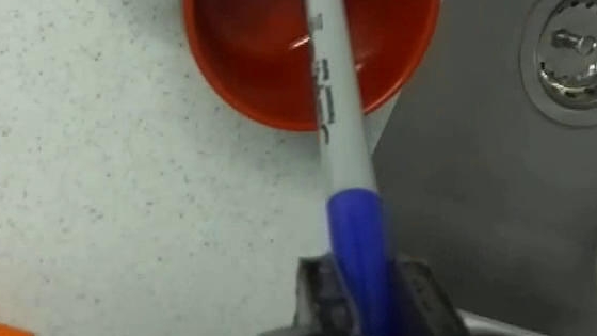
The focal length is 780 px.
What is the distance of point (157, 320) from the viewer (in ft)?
1.285

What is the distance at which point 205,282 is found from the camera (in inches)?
15.40

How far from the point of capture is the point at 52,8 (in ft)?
1.088

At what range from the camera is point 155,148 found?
0.362 metres

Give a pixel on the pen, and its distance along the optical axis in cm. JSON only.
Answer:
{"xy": [343, 108], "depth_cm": 19.8}

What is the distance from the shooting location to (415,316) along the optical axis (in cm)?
14.6

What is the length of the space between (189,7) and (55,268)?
0.170m

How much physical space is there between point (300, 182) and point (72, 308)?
5.11 inches

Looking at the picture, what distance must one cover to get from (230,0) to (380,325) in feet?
0.691

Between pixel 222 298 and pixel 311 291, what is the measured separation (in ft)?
0.810

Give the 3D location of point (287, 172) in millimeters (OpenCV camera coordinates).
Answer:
(-6, 2, 382)

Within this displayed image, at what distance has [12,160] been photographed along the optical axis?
34.8cm

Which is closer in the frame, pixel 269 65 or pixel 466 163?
pixel 269 65

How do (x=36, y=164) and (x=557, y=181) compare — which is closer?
(x=36, y=164)

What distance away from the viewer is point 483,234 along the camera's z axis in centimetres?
51.5

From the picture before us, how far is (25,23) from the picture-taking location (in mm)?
331

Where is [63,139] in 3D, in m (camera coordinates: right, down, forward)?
(-0.108, -0.013, 0.351)

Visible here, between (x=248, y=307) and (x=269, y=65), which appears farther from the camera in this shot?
(x=248, y=307)
